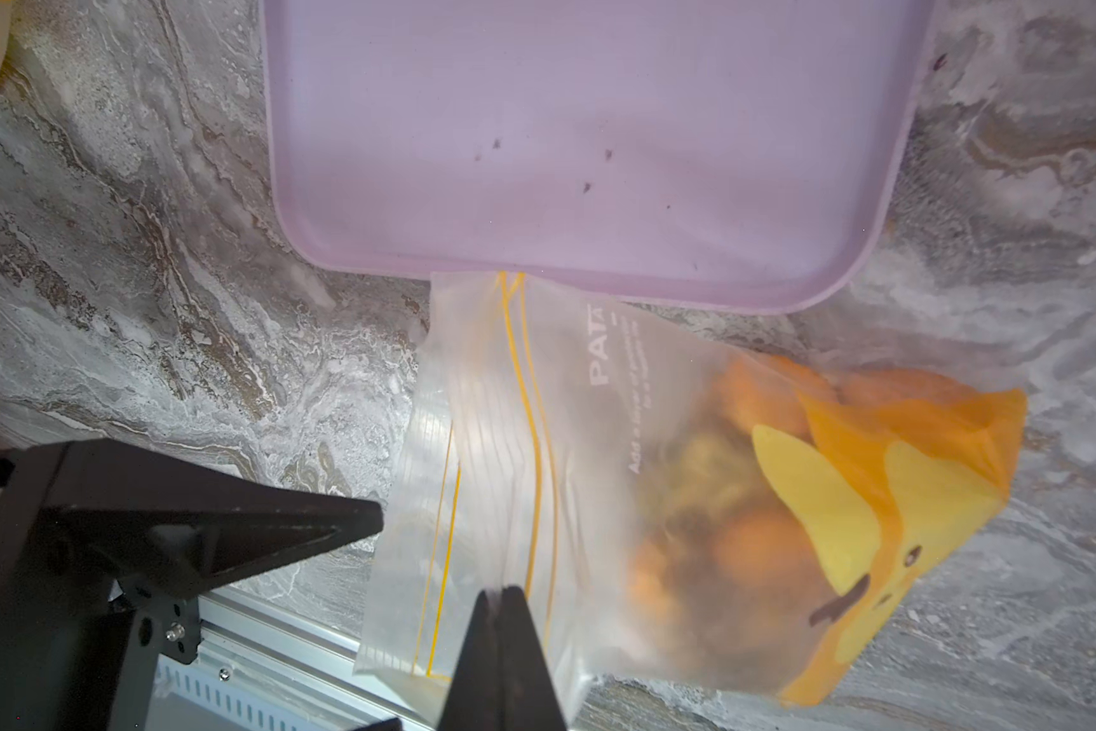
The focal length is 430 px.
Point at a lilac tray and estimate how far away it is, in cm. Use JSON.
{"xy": [643, 147], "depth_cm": 18.1}
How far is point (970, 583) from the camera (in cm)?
18.8
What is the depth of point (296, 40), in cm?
21.3
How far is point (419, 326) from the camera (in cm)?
23.4
